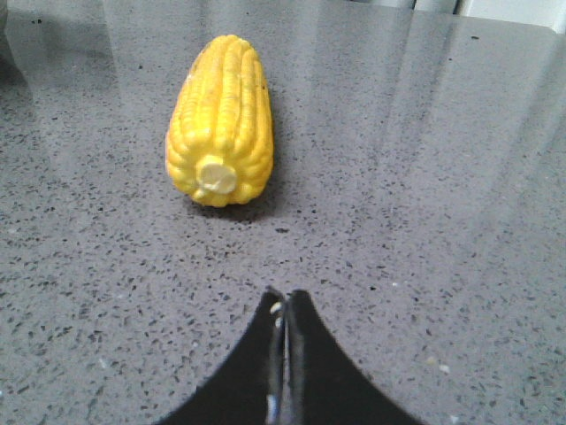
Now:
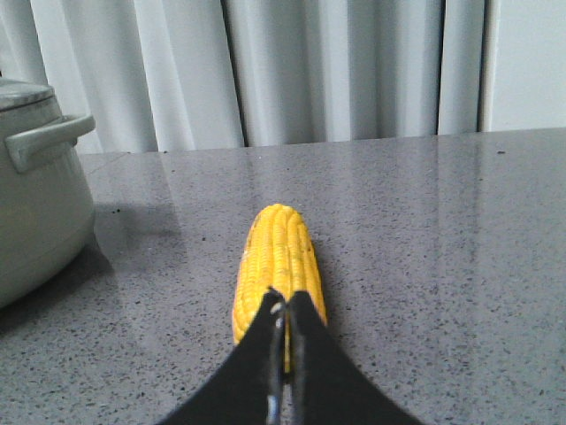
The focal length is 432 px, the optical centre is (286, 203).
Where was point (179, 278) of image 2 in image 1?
[107, 102]
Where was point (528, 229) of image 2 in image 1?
[488, 112]
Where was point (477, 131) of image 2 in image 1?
[454, 14]
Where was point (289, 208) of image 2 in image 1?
[246, 42]
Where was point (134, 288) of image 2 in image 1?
[52, 103]
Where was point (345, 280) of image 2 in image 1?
[295, 132]
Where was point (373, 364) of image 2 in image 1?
[313, 211]
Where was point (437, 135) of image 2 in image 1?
[413, 10]
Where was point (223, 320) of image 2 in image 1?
[155, 151]
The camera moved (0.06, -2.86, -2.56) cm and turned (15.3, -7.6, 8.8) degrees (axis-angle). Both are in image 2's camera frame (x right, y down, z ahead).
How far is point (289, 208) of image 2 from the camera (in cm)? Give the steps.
In image 1: (246, 42)
Lens distortion: small
Corrected for the turn = (246, 42) rotated by (-15.3, 7.6, -8.8) degrees = (290, 168)
Parallax in y = 168 − 208 = -40 px
Pixels from centre = 168 − 203 = -35 px
Depth = (focal length × move down − pixels from centre × move ahead) ÷ parallax = (432 × (-2.86) − (-35) × (-2.56)) ÷ (-40) = (-1235.52 − 89.6) ÷ (-40) = -1325.12 ÷ (-40) = 33.1 cm
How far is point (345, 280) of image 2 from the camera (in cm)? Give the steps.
In image 1: (295, 132)
Lens distortion: small
Corrected for the turn = (295, 132) rotated by (-15.3, 7.6, -8.8) degrees = (350, 243)
Parallax in y = 243 − 280 = -37 px
Pixels from centre = 243 − 203 = 40 px
Depth = (focal length × move down − pixels from centre × move ahead) ÷ parallax = (432 × (-2.86) − 40 × (-2.56)) ÷ (-37) = (-1235.52 − (-102.4)) ÷ (-37) = -1133.12 ÷ (-37) = 30.6 cm
